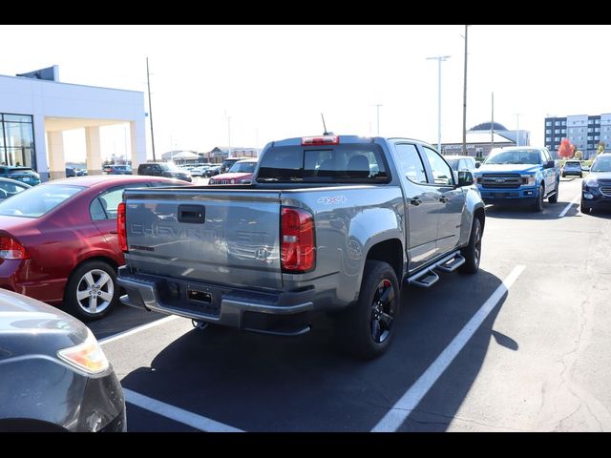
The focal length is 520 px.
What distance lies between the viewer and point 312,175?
18.3 ft

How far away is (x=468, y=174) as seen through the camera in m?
6.45

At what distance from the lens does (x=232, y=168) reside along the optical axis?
2178 cm

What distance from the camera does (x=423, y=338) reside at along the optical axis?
192 inches

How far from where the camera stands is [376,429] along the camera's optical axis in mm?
3275

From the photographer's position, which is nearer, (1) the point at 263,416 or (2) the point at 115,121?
(1) the point at 263,416

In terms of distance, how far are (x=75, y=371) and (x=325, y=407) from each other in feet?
6.08

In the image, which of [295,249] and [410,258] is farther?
[410,258]

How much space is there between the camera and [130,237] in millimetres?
4434

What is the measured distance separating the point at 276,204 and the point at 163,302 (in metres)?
1.34

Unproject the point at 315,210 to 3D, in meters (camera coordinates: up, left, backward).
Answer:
(0.13, -0.07, -3.59)

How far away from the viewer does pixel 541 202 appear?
1527 cm

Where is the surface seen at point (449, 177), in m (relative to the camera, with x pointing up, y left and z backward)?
(0.64, -1.79, -6.41)

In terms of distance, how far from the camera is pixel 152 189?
4316 mm

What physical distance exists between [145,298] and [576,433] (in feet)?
10.5

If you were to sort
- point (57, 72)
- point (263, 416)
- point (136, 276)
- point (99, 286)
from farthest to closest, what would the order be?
point (57, 72)
point (99, 286)
point (136, 276)
point (263, 416)

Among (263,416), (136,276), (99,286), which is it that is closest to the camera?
(263,416)

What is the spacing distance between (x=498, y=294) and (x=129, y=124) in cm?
3518

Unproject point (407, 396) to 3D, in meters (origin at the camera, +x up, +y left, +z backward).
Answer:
(-1.21, -0.73, -3.71)

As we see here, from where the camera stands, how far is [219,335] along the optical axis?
5078 millimetres

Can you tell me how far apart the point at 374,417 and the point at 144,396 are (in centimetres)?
170

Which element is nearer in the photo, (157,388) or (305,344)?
(157,388)

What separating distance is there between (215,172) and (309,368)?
52.2 m
